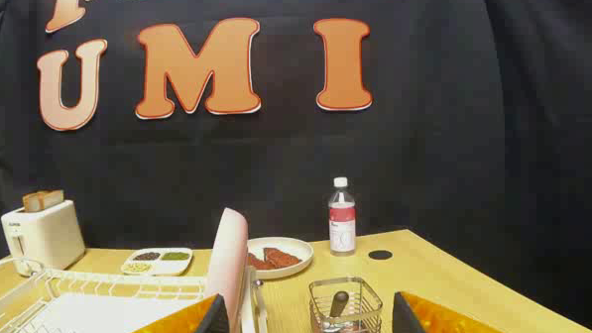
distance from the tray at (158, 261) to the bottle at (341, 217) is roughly 42.5 centimetres
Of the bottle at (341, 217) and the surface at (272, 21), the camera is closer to the bottle at (341, 217).
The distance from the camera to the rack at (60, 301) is 40.0 centimetres.
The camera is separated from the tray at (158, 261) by 65.5 centimetres.
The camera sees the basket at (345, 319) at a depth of 29.9 centimetres.
